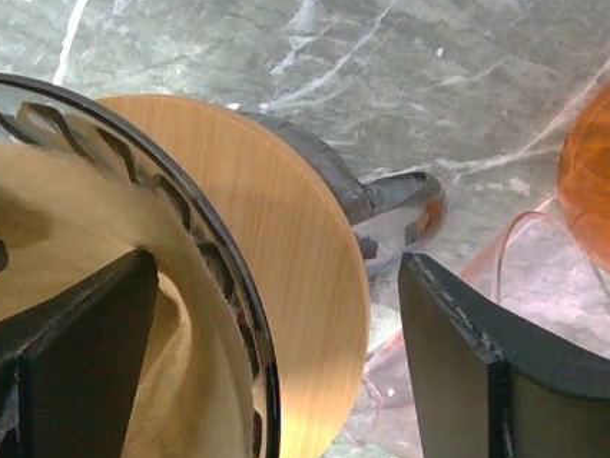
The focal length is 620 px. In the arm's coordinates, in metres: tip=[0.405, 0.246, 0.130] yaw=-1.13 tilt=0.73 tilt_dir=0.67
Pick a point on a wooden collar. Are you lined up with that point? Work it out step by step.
Wooden collar: at (301, 234)
Spot straight below the gripper: (285, 254)
Gap right in the image: about 0.004 m
Gap up in the image: about 0.006 m
Image right, in the arm's axes = (cos(yaw), sin(yaw)) = (cos(-1.13), sin(-1.13)) = (0.427, -0.904)
Image up, in the arm's axes = (-sin(yaw), cos(yaw)) = (0.904, 0.427)
Move = gap right * image right + gap up * image up = 0.004 * (0.427, -0.904) + 0.006 * (0.904, 0.427) = (0.007, -0.001) m
New position = tip + move = (0.405, 0.246) + (0.007, -0.001) = (0.412, 0.245) m
Length of the move = sqrt(0.007^2 + (-0.001)^2) = 0.007 m
Lined up (within 0.02 m)? 0.007 < 0.02, so yes
